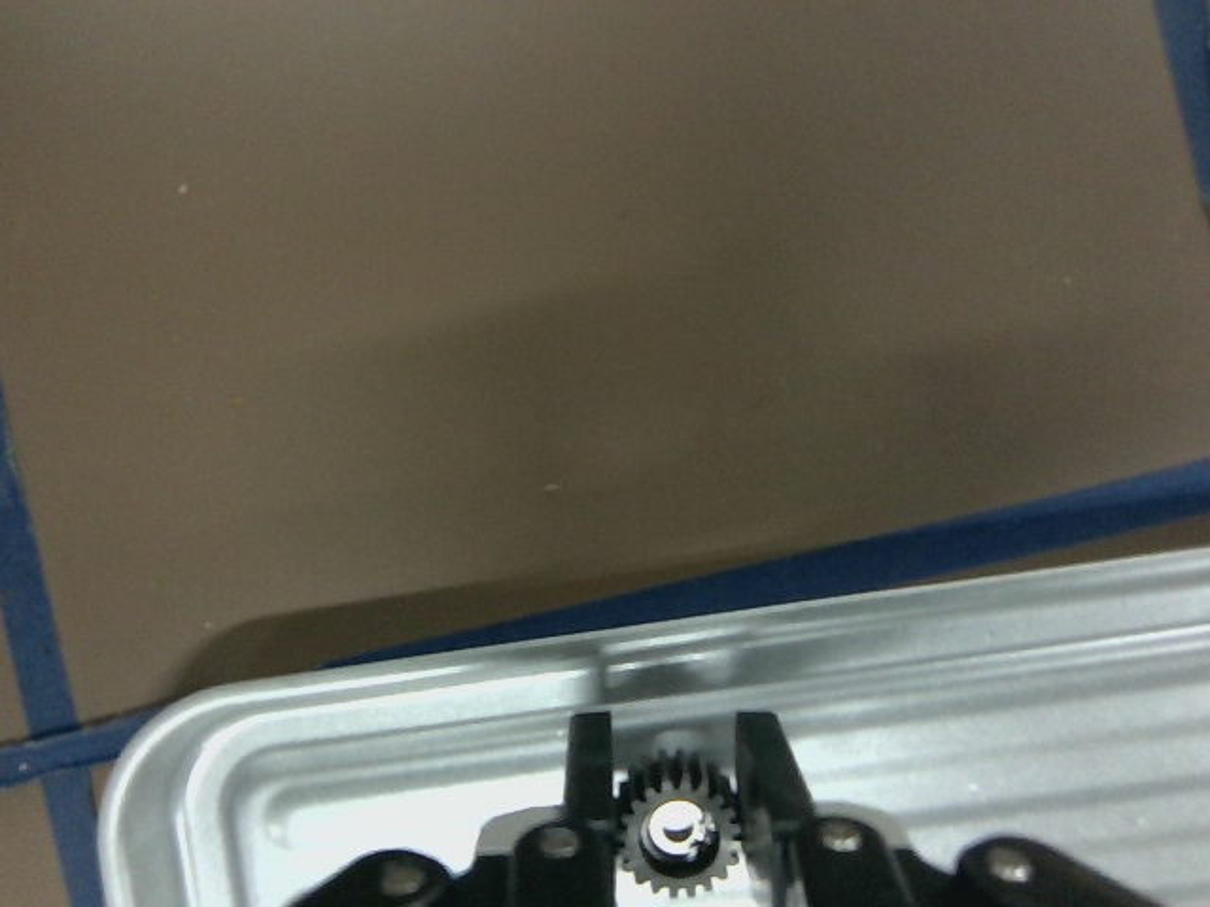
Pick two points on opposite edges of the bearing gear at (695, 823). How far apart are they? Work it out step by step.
Physical size ≈ 1.7 cm
Endpoints: (621, 823), (738, 823)
Apparent size = 738 - 621 = 117 px
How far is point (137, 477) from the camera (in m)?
0.173
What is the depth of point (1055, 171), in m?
0.168
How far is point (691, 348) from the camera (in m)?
0.169
